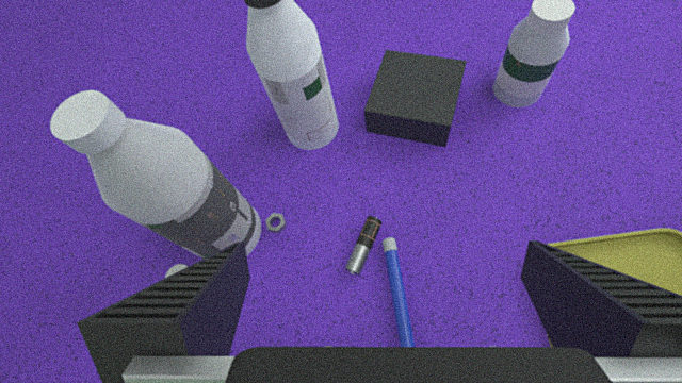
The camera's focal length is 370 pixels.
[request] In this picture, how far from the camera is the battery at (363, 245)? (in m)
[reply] 0.305 m
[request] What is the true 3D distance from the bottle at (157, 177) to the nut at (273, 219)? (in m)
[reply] 0.139 m
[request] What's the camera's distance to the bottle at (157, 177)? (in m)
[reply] 0.209 m
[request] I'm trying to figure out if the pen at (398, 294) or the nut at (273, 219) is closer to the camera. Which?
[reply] the pen
